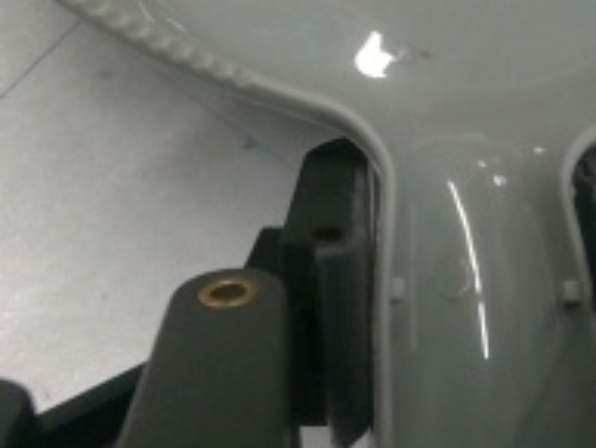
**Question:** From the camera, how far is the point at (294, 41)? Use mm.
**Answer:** Somewhere near 129 millimetres.

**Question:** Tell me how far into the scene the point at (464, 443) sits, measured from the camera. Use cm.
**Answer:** The depth is 8.0 centimetres.

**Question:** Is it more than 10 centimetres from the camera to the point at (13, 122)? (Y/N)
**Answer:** Y

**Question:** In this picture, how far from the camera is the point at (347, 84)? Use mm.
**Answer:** 127 millimetres or so.

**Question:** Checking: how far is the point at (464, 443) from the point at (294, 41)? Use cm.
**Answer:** Roughly 8.1 centimetres in a straight line.

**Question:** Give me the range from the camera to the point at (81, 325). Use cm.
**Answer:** Roughly 13.1 centimetres.

